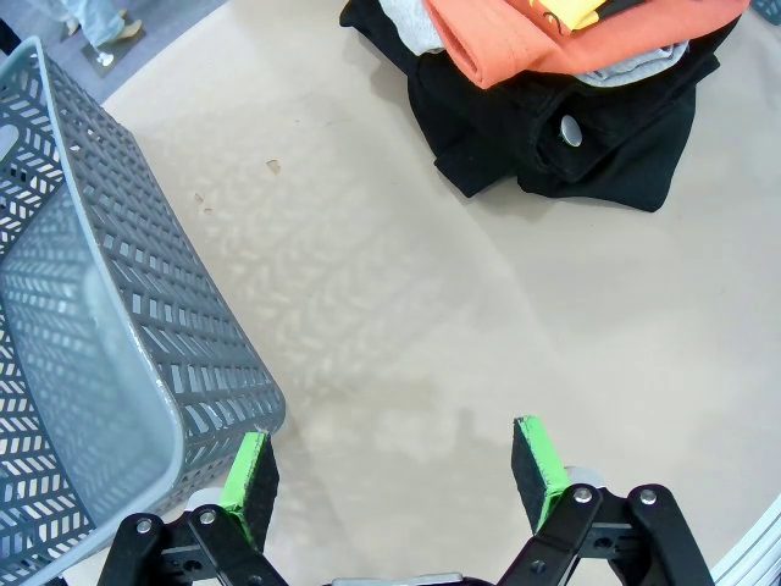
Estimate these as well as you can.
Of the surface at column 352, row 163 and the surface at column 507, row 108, the surface at column 352, row 163 is lower.
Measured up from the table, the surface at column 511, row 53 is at twelve centimetres.
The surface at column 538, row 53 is twelve centimetres above the table.
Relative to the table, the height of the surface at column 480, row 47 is twelve centimetres.
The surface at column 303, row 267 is zero centimetres above the table.
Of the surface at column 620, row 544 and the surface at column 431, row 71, the surface at column 620, row 544 is higher.
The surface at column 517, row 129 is eight centimetres above the table.
